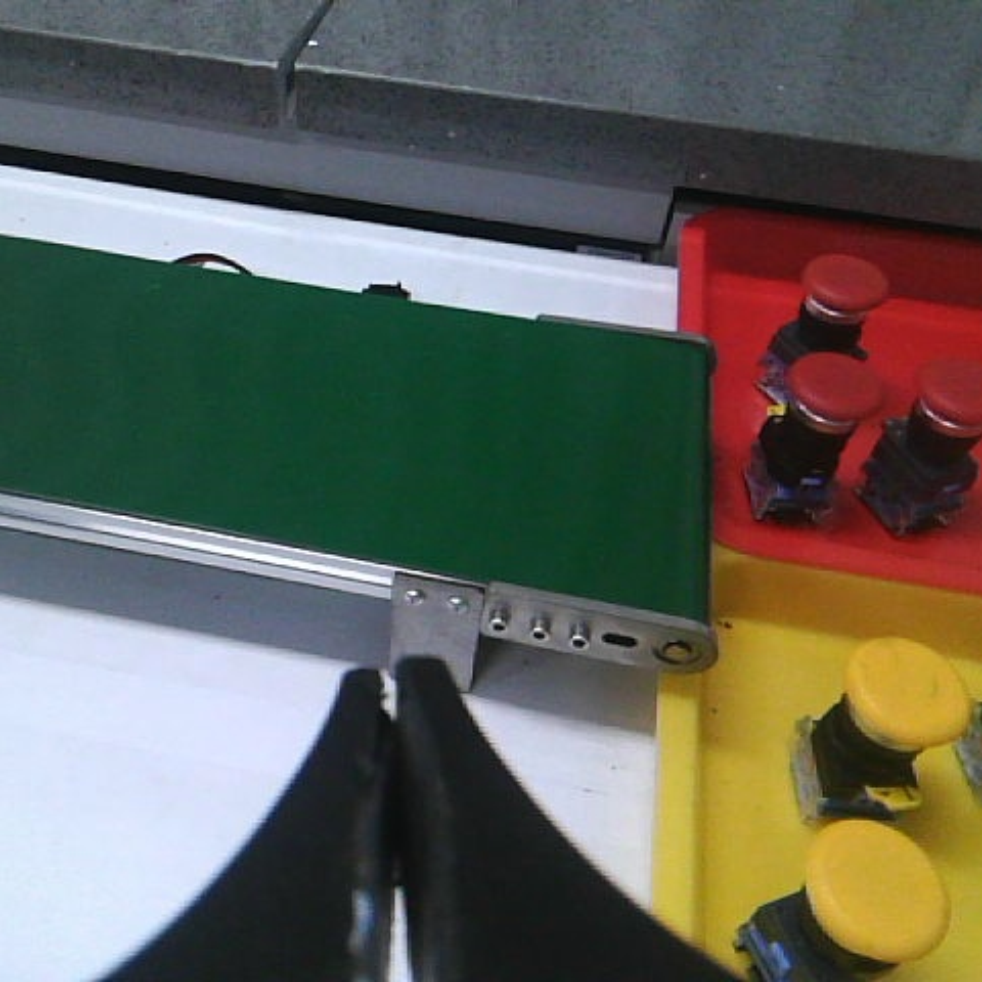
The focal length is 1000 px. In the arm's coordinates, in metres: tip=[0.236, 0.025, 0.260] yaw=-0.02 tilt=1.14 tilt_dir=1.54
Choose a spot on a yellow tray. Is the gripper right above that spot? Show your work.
Yellow tray: at (719, 817)
Going straight down, the gripper lands: below the image
Offset right in the image ≈ 0.115 m
Offset up in the image ≈ 0.108 m
Image right, in the arm's axes = (cos(yaw), sin(yaw)) = (cos(-0.02), sin(-0.02)) = (1.000, -0.020)
Image up, in the arm's axes = (-sin(yaw), cos(yaw)) = (0.020, 1.000)
Move = offset right * image right + offset up * image up = 0.115 * (1.000, -0.020) + 0.108 * (0.020, 1.000) = (0.117, 0.106) m
Goal = tip + move = (0.236, 0.025) + (0.117, 0.106) = (0.353, 0.131) m
Distance to move = sqrt(0.117^2 + 0.106^2) = 0.158 m
Lined up (within 0.02 m)? 0.158 >= 0.02, so no
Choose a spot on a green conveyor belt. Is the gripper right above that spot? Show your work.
Green conveyor belt: at (207, 402)
Going straight down, the gripper lands: below the image
Offset right in the image ≈ -0.076 m
Offset up in the image ≈ 0.250 m
Image right, in the arm's axes = (cos(yaw), sin(yaw)) = (cos(-0.02), sin(-0.02)) = (1.000, -0.020)
Image up, in the arm's axes = (-sin(yaw), cos(yaw)) = (0.020, 1.000)
Move = offset right * image right + offset up * image up = -0.076 * (1.000, -0.020) + 0.250 * (0.020, 1.000) = (-0.071, 0.252) m
Goal = tip + move = (0.236, 0.025) + (-0.071, 0.252) = (0.165, 0.277) m
Distance to move = sqrt((-0.071)^2 + 0.252^2) = 0.262 m
Lined up (within 0.02 m)? 0.262 >= 0.02, so no
